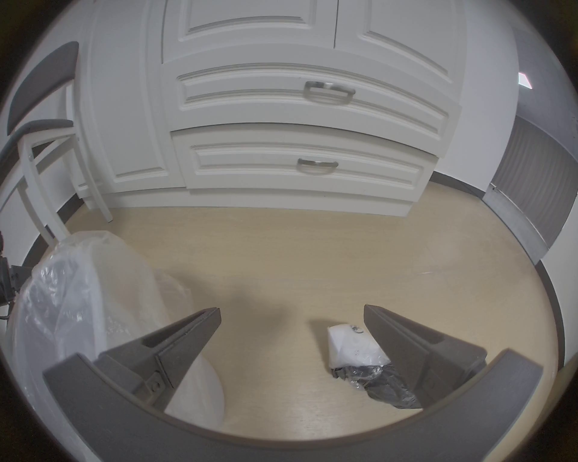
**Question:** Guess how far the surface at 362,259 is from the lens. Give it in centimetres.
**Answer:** Roughly 37.9 cm.

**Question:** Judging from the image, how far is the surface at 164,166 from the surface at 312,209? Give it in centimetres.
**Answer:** Somewhere around 49.6 cm.

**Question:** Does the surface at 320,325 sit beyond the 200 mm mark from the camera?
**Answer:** yes

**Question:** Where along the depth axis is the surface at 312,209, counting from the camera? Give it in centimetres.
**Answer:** Estimated at 51.0 cm.

